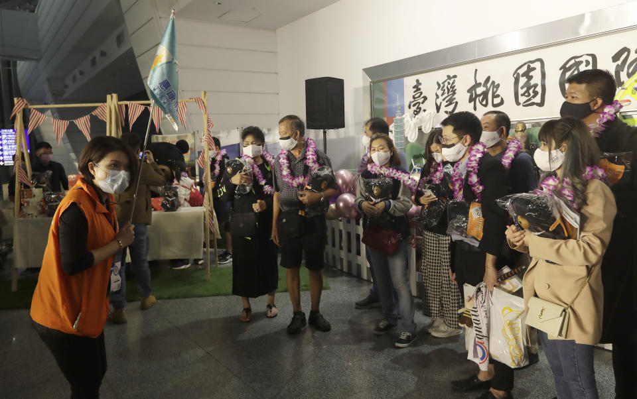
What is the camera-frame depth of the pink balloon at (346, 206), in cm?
461.3
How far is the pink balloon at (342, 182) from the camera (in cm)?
493.4
